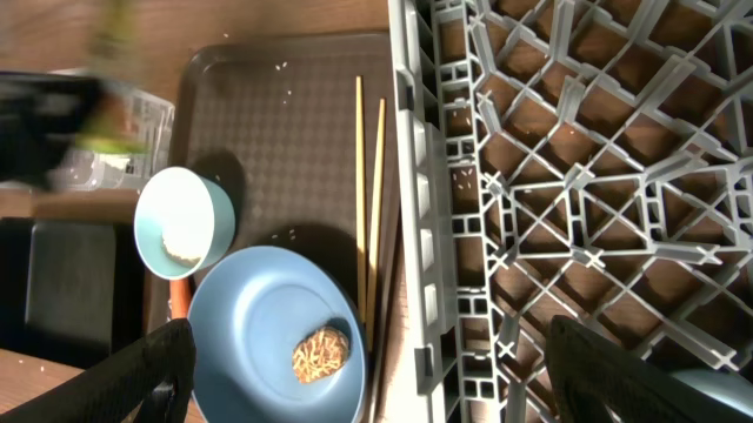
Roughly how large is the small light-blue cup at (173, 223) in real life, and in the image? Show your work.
Real size ≈ 12.0 cm
Endpoints: (136, 241), (229, 197)
Size in pixels = √((229 - 136)² + (241 - 197)²) = 103 px
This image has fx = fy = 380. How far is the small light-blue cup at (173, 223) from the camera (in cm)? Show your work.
Depth = focal length × real size / size in pixels = 380 × 12.0 / 103 = 44.3 cm
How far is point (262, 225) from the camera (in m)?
0.42
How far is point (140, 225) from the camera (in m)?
0.43
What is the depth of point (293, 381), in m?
0.39
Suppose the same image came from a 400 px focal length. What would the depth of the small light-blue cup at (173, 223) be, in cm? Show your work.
Depth = focal length × real size / size in pixels = 400 × 12.0 / 103 = 46.6 cm
